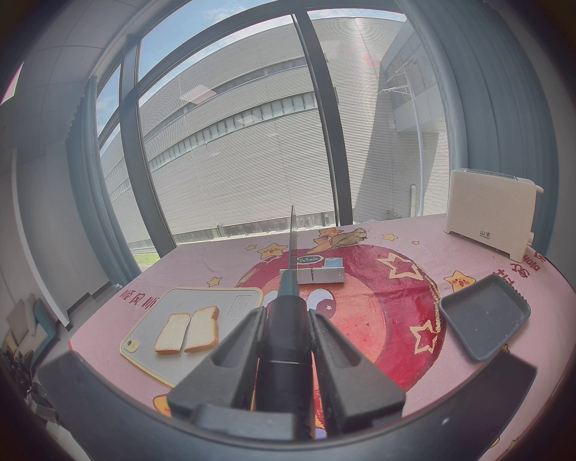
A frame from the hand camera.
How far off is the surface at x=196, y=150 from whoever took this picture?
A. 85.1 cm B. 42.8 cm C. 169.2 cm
A.

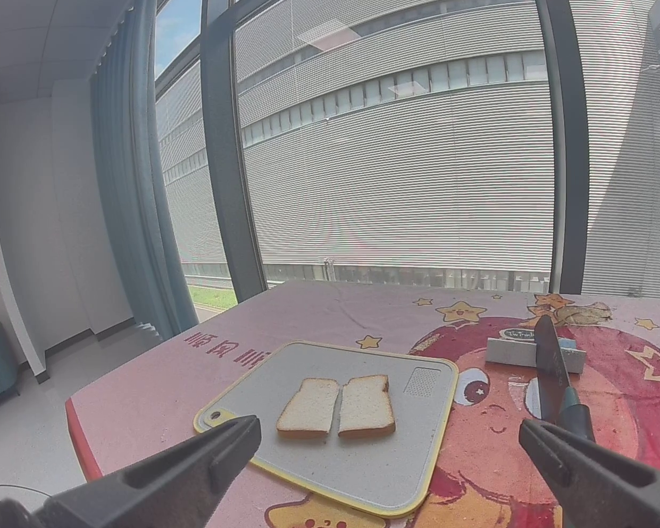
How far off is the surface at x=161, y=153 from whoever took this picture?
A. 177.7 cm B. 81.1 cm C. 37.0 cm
A.

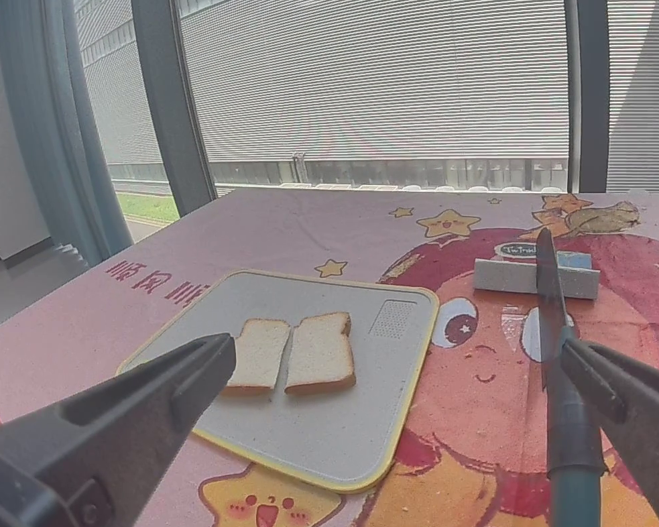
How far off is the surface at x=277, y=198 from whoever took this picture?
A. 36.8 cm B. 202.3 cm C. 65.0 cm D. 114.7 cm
C.

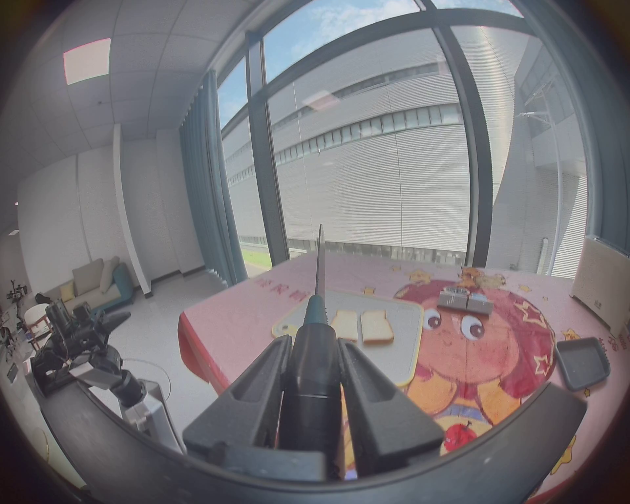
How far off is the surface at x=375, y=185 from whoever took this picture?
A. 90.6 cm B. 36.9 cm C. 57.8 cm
A.

